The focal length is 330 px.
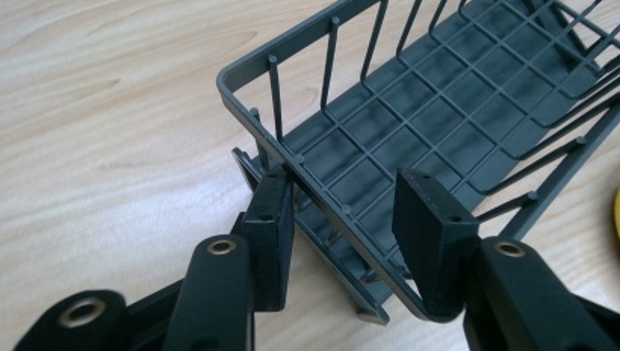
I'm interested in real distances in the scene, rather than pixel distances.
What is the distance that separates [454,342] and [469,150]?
0.106 m

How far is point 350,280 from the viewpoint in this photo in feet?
0.448

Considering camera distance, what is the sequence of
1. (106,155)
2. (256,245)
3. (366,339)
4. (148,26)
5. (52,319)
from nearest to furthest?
(52,319) → (256,245) → (366,339) → (106,155) → (148,26)

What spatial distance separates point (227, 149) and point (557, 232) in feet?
0.674

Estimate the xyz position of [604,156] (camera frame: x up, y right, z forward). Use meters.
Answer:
(0.012, 0.194, 0.213)

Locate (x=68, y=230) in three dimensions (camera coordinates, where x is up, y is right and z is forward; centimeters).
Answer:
(-3.0, -13.2, 18.0)

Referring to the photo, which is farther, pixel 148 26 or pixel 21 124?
pixel 148 26

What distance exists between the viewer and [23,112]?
0.205 metres

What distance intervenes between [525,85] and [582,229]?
0.314 ft

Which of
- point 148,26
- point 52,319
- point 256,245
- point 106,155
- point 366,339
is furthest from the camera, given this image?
point 148,26

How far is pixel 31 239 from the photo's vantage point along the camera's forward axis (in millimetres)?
177

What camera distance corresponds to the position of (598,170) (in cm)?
20.9

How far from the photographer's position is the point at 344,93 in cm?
20.8

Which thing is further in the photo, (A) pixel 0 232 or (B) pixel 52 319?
(A) pixel 0 232

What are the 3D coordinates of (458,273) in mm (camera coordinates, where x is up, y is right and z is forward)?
(-22, 34, 74)

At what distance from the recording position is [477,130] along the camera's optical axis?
7.74 inches

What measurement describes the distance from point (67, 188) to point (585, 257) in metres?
0.304

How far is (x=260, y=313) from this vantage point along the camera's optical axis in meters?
0.171

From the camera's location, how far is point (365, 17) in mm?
250

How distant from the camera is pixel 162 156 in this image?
19.9 centimetres
